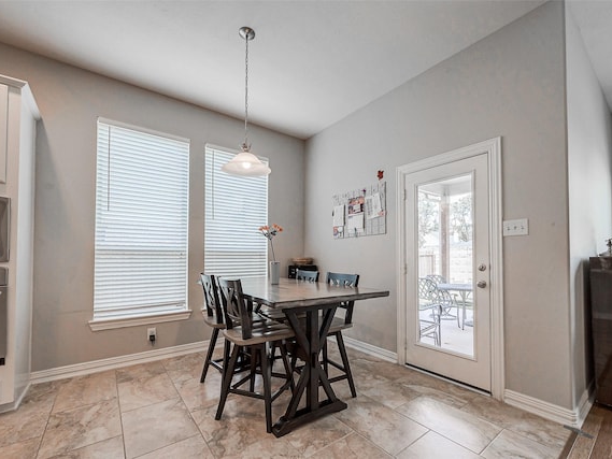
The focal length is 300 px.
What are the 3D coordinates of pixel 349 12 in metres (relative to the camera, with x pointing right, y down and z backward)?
(0.34, -1.69, -2.36)

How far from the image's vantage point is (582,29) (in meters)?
2.42

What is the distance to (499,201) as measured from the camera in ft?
7.96

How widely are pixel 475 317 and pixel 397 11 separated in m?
2.57

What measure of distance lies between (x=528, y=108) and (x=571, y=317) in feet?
5.14

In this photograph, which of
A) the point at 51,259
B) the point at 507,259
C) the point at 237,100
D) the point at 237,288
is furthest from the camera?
the point at 237,100

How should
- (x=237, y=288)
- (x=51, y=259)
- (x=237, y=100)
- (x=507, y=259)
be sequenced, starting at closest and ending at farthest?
(x=237, y=288) < (x=507, y=259) < (x=51, y=259) < (x=237, y=100)

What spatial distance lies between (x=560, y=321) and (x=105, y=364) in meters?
4.00

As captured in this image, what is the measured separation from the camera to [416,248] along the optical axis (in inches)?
122

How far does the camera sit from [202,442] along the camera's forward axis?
1.90m

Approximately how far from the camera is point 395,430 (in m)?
1.99

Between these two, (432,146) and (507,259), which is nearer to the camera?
(507,259)

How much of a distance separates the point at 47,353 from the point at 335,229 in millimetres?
3289

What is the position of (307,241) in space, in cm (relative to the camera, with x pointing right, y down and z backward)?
(2, 18, -473)

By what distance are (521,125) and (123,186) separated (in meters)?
3.82

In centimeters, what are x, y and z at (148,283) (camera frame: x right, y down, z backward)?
(-175, 60, -345)

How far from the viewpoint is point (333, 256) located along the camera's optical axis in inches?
166

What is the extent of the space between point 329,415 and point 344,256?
214 centimetres

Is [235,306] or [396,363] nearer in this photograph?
[235,306]

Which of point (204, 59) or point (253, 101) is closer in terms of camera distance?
point (204, 59)

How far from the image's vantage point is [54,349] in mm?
2911

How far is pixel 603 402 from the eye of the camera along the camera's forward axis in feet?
7.32

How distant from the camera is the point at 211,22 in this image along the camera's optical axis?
2.49 metres
